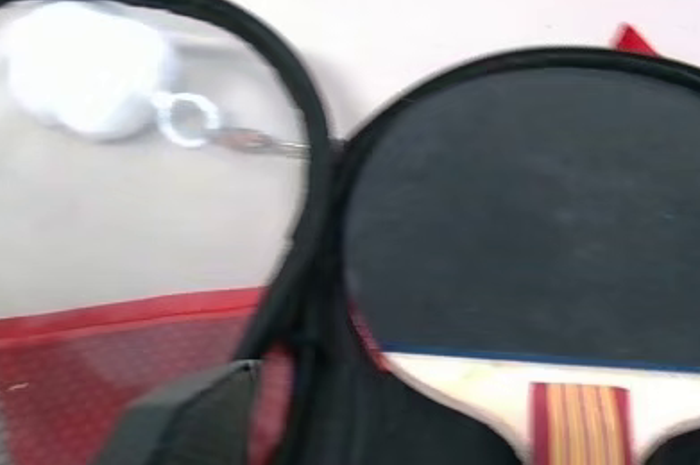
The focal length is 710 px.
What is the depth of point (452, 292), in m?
0.226
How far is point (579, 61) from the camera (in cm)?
30.0
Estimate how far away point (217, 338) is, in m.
0.215
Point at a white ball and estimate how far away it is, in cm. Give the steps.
Location: (90, 68)
Edges: (66, 128), (106, 11)
Span in pixels = √((106 − 66)² + (128 − 11)²) = 124 px
Actual span ≈ 5.0 cm
Depth = focal length × actual span / span in pixels = 710 × 5.0 / 124 = 28.6 cm
